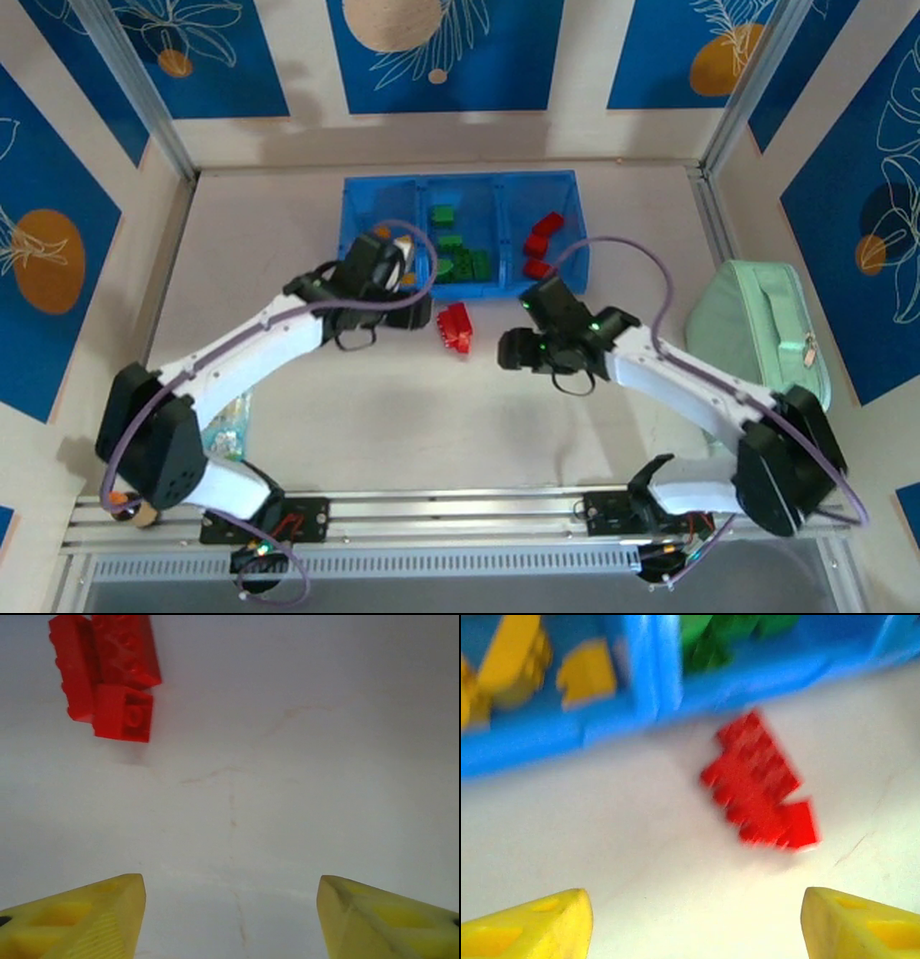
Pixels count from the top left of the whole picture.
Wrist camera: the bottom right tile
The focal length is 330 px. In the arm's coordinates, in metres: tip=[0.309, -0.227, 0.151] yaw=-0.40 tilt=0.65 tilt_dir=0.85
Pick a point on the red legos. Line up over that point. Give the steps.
Red legos: at (762, 787)
Spot straight below the gripper: (650, 866)
Gap right in the image ≈ 0.069 m
Gap up in the image ≈ 0.050 m
Image right, in the arm's axes = (cos(yaw), sin(yaw)) = (cos(-0.40), sin(-0.40)) = (0.921, -0.389)
Image up, in the arm's axes = (-sin(yaw), cos(yaw)) = (0.389, 0.921)
Move = gap right × image right + gap up × image up = 0.069 × (0.921, -0.389) + 0.050 × (0.389, 0.921) = (0.083, 0.019) m
Goal = tip + move = (0.309, -0.227) + (0.083, 0.019) = (0.392, -0.208) m
Length of the move = √(0.083² + 0.019²) = 0.085 m
Lined up before moving (within 0.02 m)? 0.085 ≥ 0.02, so no
